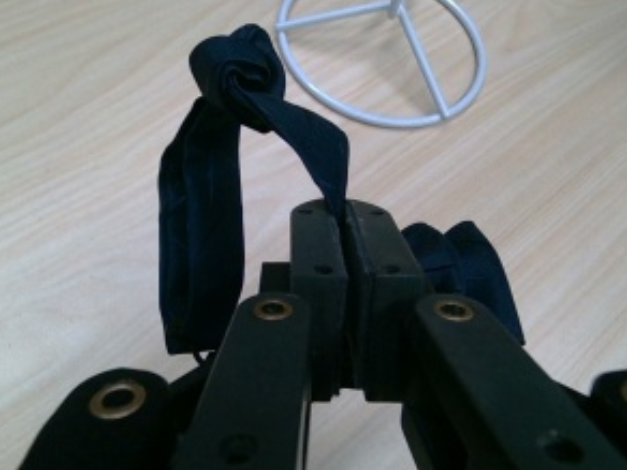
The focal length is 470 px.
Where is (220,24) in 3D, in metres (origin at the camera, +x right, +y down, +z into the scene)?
(-0.058, -0.130, 0.288)

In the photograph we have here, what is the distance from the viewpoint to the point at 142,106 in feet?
0.83

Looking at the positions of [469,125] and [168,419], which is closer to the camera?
[168,419]

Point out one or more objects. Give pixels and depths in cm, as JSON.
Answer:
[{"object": "dark navy fabric strap", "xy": [220, 198], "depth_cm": 12.7}]

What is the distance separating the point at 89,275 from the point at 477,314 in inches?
7.44

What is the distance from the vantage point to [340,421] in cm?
20.6

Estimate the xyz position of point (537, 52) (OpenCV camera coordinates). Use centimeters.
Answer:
(15.6, -12.7, 32.7)

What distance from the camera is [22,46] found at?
0.26 meters

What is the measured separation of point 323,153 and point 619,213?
0.800 ft

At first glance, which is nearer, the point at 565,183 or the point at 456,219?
the point at 456,219

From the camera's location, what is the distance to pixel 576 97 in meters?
0.32

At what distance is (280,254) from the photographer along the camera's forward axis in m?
0.23

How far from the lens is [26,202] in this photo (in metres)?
0.22

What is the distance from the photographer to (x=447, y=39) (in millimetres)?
315

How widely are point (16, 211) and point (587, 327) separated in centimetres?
29.4

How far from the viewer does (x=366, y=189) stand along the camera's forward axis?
25.7cm

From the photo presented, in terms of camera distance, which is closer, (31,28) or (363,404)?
(363,404)

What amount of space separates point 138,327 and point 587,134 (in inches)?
11.52
